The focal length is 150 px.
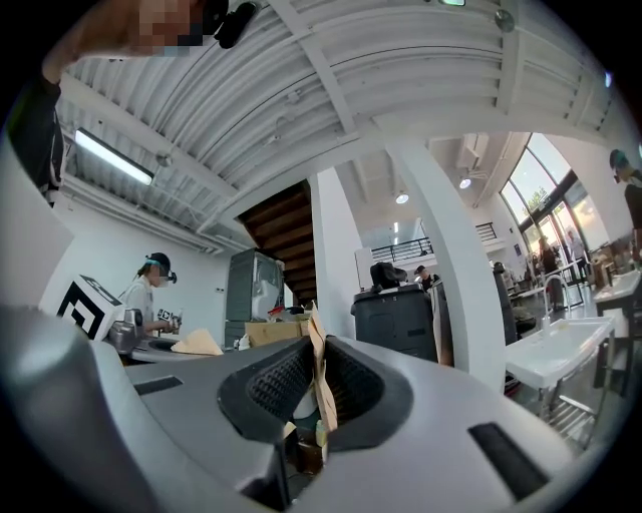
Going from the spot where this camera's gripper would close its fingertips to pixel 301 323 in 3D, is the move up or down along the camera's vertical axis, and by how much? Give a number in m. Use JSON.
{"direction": "down", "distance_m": 0.339}

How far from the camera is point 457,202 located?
64.2 cm

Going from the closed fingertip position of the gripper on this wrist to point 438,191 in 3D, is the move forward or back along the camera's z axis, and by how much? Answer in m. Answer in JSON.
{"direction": "forward", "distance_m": 0.601}

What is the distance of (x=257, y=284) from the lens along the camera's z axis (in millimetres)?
1568

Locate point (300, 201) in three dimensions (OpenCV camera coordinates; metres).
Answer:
(-0.284, -0.789, 1.977)

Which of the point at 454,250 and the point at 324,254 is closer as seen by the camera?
the point at 454,250

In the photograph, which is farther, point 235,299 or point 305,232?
point 305,232

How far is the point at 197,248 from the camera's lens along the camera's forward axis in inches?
97.48

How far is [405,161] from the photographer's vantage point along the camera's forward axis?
85.8 cm

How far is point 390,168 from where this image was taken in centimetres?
488.8

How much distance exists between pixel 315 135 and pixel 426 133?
1.121m

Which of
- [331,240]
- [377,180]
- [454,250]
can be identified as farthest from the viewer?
[377,180]

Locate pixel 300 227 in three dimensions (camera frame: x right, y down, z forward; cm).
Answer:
(-31.9, -48.7, 227.5)

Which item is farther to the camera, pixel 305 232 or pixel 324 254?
pixel 305 232

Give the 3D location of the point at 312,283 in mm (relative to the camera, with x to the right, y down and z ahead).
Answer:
(-166, 441, 2815)

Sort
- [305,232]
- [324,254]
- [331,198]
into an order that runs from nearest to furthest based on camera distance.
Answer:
1. [324,254]
2. [331,198]
3. [305,232]

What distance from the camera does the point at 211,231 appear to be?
2294 millimetres

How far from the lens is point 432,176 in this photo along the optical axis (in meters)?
0.744

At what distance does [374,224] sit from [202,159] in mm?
5971

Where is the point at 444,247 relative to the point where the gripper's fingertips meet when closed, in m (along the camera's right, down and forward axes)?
(0.645, -0.114, 0.548)

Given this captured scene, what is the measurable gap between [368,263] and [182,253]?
11.120 feet

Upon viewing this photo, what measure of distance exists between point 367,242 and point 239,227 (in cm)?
544.0

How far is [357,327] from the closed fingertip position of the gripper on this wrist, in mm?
1058

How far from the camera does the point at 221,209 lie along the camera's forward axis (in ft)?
6.036

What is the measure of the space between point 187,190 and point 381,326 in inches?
111.06

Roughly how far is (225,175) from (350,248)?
2.005m

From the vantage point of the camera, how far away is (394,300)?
947 millimetres
